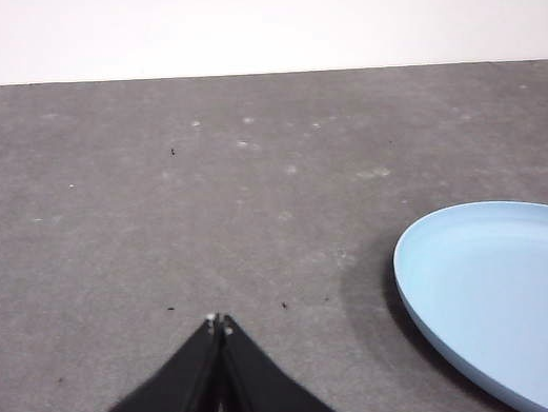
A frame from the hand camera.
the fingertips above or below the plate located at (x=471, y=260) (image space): Below.
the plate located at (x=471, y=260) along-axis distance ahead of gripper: 18.5 centimeters.
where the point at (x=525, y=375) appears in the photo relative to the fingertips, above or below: Below.
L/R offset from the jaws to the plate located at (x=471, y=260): Right by 17.2 centimeters.
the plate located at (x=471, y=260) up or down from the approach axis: Down.
